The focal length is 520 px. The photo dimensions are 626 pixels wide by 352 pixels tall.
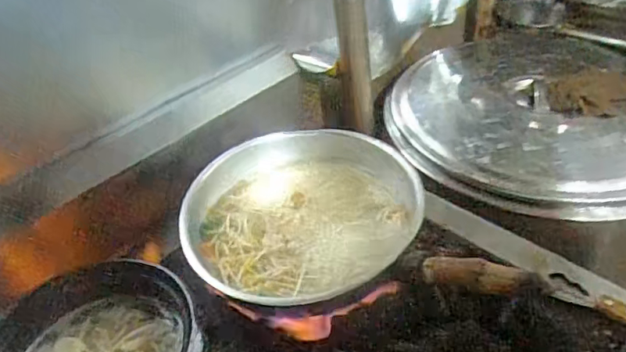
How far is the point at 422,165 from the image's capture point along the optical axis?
2.701 feet

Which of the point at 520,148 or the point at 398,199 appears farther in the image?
the point at 520,148

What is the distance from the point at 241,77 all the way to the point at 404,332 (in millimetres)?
488

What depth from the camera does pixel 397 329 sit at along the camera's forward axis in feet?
2.010

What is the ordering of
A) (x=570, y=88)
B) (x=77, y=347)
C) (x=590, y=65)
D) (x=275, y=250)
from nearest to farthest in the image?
(x=77, y=347)
(x=275, y=250)
(x=570, y=88)
(x=590, y=65)

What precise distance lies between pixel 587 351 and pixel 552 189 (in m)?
0.247

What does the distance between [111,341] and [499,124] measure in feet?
2.164

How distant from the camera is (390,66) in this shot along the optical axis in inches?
42.06

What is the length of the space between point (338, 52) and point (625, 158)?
1.579 ft

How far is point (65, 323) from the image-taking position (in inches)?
23.39

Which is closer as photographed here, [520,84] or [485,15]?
[520,84]

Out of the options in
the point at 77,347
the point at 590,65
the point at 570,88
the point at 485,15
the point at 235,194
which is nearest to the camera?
the point at 77,347

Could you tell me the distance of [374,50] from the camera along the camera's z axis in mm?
1016

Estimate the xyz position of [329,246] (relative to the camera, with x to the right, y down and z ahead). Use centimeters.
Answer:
(2.1, 9.0, 66.8)

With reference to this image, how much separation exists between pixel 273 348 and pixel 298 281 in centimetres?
8.2

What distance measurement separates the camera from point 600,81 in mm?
940

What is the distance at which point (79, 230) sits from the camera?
738 millimetres

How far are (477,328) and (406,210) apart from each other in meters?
0.174

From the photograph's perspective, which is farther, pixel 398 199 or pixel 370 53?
pixel 370 53

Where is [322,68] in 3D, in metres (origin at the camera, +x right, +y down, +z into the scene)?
(0.017, -0.193, 0.930)

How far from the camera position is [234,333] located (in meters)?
0.588

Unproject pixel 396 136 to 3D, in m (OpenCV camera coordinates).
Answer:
(0.150, -0.071, 0.930)

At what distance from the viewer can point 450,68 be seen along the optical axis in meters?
1.043
